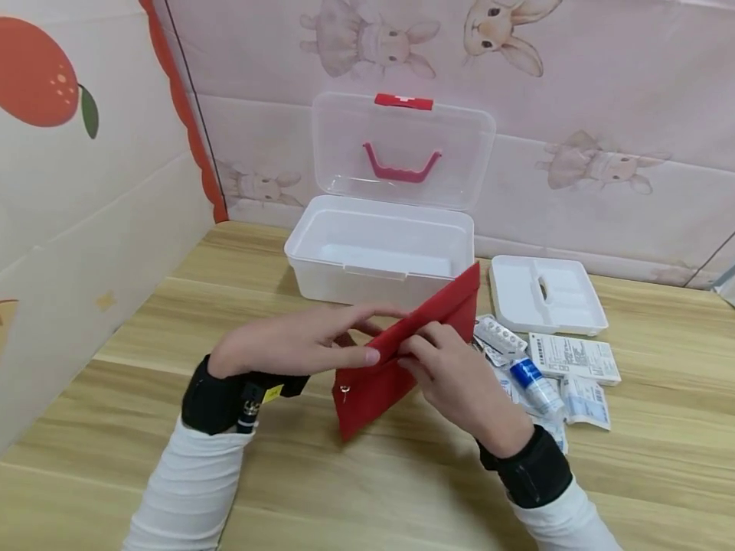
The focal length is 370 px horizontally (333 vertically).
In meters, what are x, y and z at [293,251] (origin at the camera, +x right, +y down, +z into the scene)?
(-0.110, -0.040, 0.568)

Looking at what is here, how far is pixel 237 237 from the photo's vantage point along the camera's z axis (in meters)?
0.740

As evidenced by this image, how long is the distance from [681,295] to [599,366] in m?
0.298

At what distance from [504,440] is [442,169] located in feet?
1.538

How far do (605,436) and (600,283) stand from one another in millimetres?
325

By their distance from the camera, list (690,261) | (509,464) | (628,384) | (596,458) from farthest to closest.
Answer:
(690,261)
(628,384)
(596,458)
(509,464)

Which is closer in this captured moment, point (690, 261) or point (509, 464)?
point (509, 464)

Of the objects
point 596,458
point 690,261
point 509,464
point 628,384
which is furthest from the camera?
point 690,261

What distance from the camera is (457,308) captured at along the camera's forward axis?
44.8 centimetres

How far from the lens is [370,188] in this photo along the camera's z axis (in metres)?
0.650

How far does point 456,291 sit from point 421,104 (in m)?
0.298

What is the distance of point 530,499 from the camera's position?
0.300 meters

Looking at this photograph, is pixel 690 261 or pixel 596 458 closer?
pixel 596 458

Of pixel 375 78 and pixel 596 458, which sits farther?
pixel 375 78

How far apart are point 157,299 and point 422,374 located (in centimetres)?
45.8

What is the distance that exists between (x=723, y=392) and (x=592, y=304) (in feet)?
0.702

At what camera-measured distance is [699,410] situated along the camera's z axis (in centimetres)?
46.1

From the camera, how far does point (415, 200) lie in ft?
2.128

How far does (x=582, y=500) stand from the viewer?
302 mm

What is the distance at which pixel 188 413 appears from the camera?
0.313 m

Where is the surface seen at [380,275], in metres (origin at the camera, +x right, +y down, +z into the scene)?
(0.019, 0.000, 0.519)

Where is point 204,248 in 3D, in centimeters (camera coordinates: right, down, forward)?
(-29.2, -5.4, 70.1)

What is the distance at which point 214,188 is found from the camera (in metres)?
0.718
